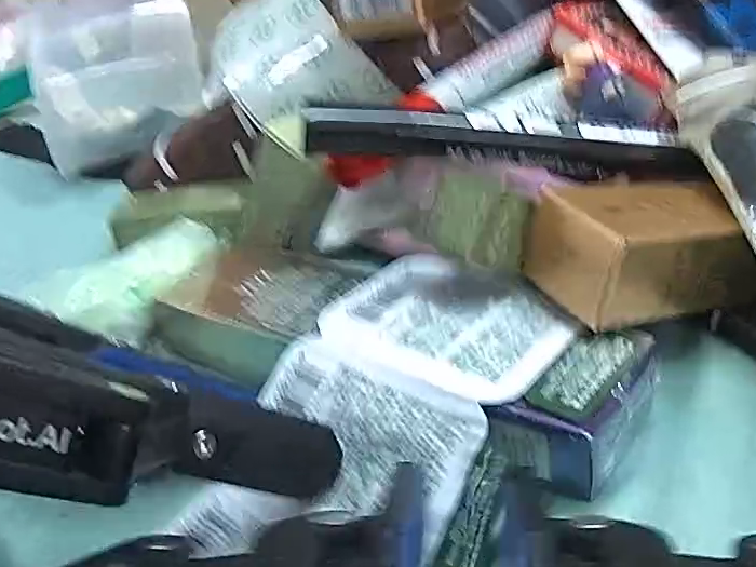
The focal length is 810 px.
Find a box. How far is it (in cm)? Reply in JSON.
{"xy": [618, 253], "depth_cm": 18.0}
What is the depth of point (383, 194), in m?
0.238
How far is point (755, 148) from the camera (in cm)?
20.1
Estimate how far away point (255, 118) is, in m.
0.270
